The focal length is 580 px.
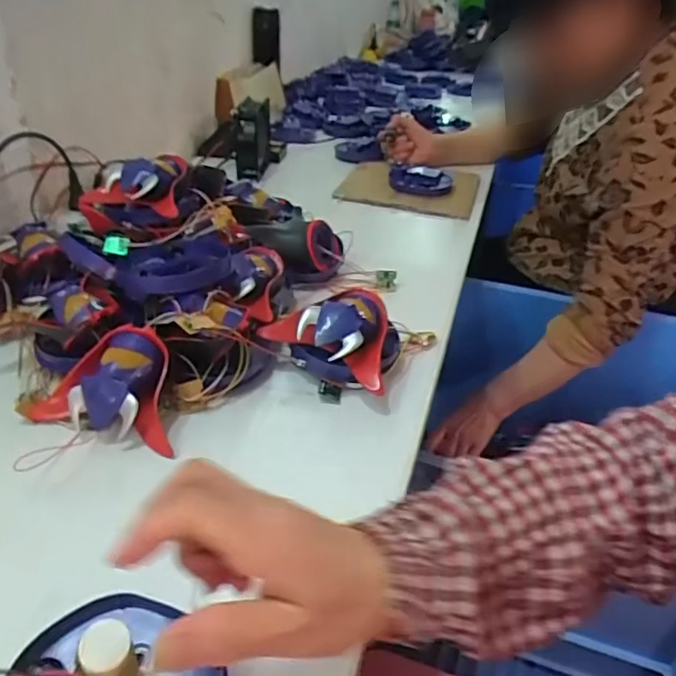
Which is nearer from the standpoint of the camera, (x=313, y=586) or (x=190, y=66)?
(x=313, y=586)

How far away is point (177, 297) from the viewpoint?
0.527 metres

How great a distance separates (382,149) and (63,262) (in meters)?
0.668

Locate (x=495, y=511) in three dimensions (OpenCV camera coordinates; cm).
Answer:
(8.2, 9.0, 30.2)

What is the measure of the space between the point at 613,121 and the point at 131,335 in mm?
683

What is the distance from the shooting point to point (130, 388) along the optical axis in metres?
0.468

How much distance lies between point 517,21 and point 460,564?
3.394ft

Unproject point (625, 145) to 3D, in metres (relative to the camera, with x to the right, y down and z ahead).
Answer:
(0.359, -0.239, 0.722)

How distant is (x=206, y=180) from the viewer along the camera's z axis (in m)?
0.800

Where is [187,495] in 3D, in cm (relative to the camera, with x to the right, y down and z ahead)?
(-6.6, 6.9, 25.4)

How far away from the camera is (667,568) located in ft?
1.052

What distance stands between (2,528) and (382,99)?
1.413 meters

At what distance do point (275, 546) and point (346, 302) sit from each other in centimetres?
33.5

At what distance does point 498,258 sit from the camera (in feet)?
3.367

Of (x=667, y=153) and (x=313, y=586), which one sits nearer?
(x=313, y=586)

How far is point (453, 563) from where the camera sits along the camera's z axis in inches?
10.83

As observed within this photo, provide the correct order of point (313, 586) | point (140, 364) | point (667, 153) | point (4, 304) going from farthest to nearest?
point (667, 153)
point (4, 304)
point (140, 364)
point (313, 586)

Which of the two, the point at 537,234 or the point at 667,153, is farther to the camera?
the point at 537,234

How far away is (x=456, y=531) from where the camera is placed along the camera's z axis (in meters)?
0.283

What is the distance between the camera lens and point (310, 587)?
0.248 metres

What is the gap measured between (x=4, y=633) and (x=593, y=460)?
0.371 metres

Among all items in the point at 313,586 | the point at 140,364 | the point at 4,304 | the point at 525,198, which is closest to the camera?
the point at 313,586

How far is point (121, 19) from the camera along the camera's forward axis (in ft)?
3.167
